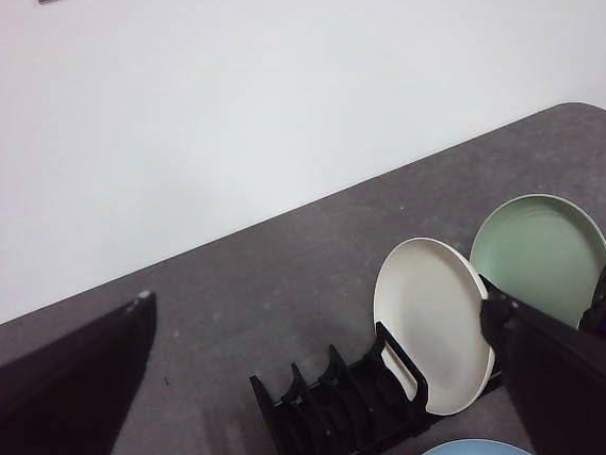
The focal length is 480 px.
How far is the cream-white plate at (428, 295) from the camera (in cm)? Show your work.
True size ≈ 19.2 cm
Opposite edges: (396, 246), (481, 391)
Size in pixels = √((481 − 396)² + (391 − 246)²) = 168 px
Distance from the camera = focal length × true size ÷ size in pixels = 480 × 19.2 ÷ 168 = 54.9 cm
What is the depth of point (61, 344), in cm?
9.9
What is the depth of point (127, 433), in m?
0.625
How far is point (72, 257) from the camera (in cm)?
83.5
